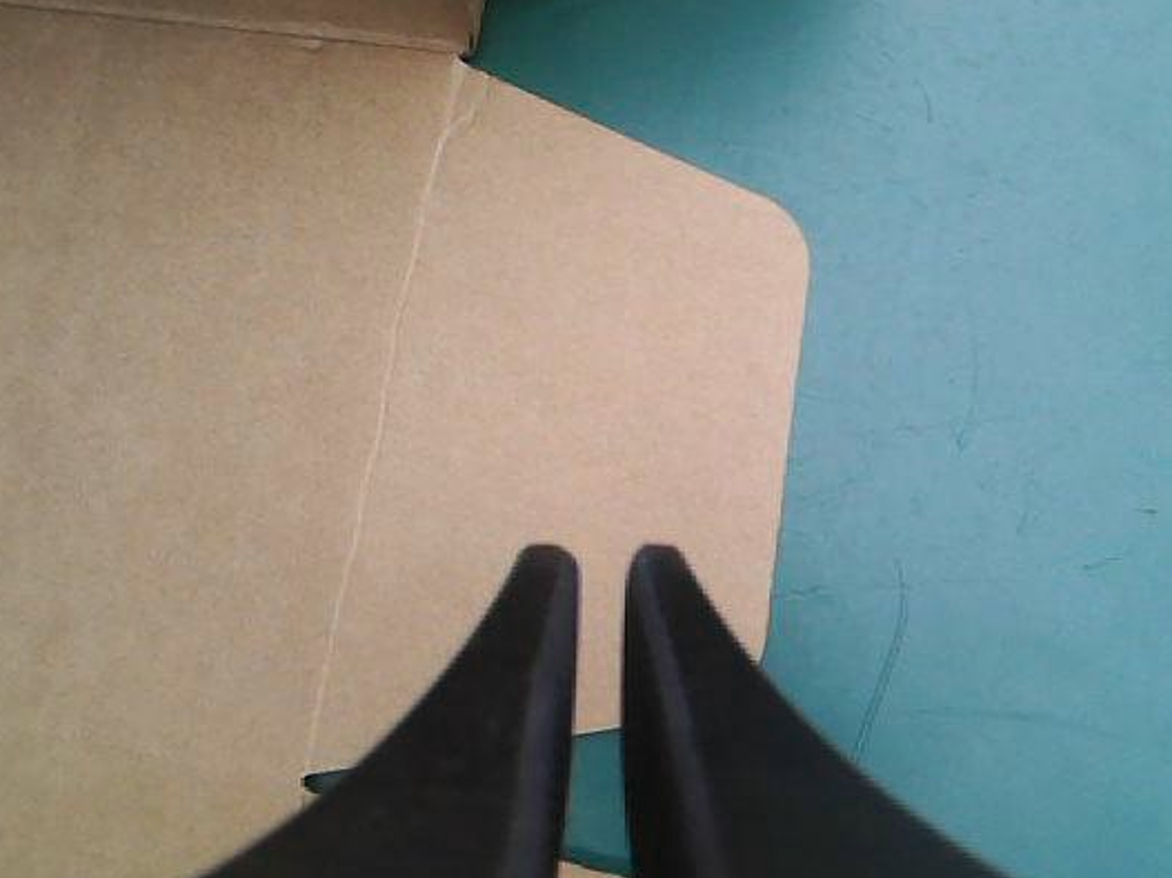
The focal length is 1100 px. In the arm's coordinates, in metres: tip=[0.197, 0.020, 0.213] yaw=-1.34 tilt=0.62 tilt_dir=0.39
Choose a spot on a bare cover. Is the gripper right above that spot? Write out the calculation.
Bare cover: pixel (590, 365)
Spot straight below the gripper: (651, 622)
Error right in the image ≈ -0.016 m
Error up in the image ≈ 0.060 m
Image right, in the arm's axes = (cos(yaw), sin(yaw)) = (cos(-1.34), sin(-1.34)) = (0.229, -0.973)
Image up, in the arm's axes = (-sin(yaw), cos(yaw)) = (0.973, 0.229)
Move = error right × image right + error up × image up = -0.016 × (0.229, -0.973) + 0.060 × (0.973, 0.229) = (0.055, 0.029) m
Target = tip + move = (0.197, 0.020) + (0.055, 0.029) = (0.252, 0.049) m
Distance to move = √(0.055² + 0.029²) = 0.062 m
Lined up (within 0.02 m)? 0.062 ≥ 0.02, so no
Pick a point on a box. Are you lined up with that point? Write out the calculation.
Box: pixel (147, 298)
Spot straight below the gripper: (651, 622)
Error right in the image ≈ -0.131 m
Error up in the image ≈ 0.078 m
Image right, in the arm's axes = (cos(yaw), sin(yaw)) = (cos(-1.34), sin(-1.34)) = (0.229, -0.973)
Image up, in the arm's axes = (-sin(yaw), cos(yaw)) = (0.973, 0.229)
Move = error right × image right + error up × image up = -0.131 × (0.229, -0.973) + 0.078 × (0.973, 0.229) = (0.046, 0.145) m
Target = tip + move = (0.197, 0.020) + (0.046, 0.145) = (0.243, 0.165) m
Distance to move = √(0.046² + 0.145²) = 0.152 m
Lined up (within 0.02 m)? 0.152 ≥ 0.02, so no
